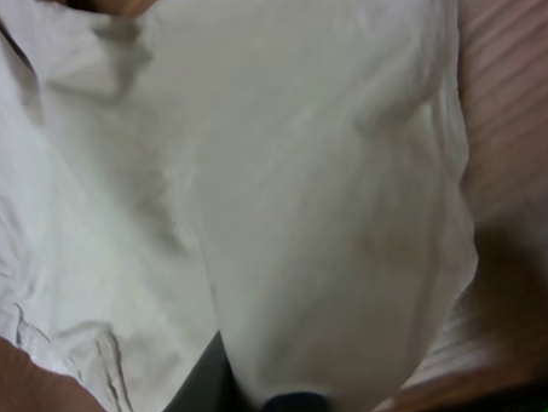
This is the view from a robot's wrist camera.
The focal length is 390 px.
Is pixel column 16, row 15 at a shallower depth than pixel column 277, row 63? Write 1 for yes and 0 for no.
0

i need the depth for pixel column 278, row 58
0.257 m

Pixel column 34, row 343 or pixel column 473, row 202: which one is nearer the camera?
Pixel column 473, row 202

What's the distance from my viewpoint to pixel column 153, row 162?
0.310 m

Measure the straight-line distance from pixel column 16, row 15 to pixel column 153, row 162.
0.186 m

